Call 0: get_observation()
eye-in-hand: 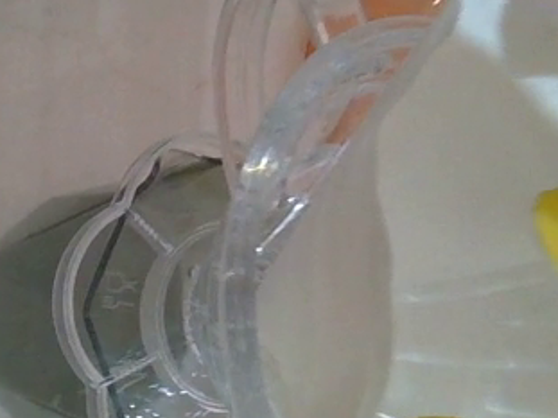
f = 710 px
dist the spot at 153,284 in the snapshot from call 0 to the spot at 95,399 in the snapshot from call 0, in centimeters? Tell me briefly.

The distance is about 3.0cm.

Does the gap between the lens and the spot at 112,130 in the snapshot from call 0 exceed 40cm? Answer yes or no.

no

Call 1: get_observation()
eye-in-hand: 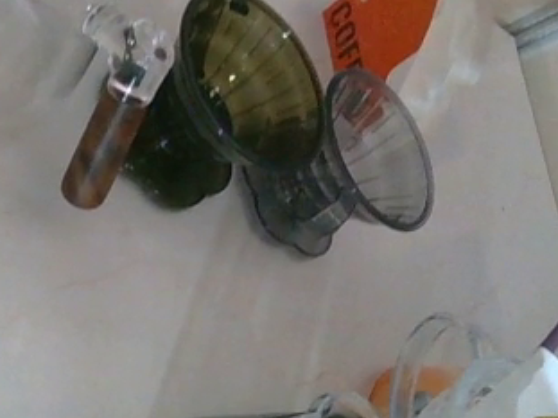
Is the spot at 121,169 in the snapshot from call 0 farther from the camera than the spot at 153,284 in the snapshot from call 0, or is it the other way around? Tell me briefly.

Farther: the spot at 121,169 in the snapshot from call 0

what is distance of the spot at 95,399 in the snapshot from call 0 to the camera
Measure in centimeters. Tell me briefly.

About 16.0cm.

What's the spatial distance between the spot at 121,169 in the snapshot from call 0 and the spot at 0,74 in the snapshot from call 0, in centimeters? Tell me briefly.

Just about 6.0cm.

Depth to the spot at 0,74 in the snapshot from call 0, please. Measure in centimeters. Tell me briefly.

Roughly 25.2cm from the viewpoint.

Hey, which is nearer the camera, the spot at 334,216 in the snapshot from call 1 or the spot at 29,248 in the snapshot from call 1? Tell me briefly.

The spot at 29,248 in the snapshot from call 1 is closer to the camera.

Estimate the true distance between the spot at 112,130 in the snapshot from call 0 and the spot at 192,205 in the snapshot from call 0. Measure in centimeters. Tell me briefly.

Straight line: 11.7cm.

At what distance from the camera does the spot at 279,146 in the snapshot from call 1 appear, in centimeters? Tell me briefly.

It's roughly 38.9cm from the lens.

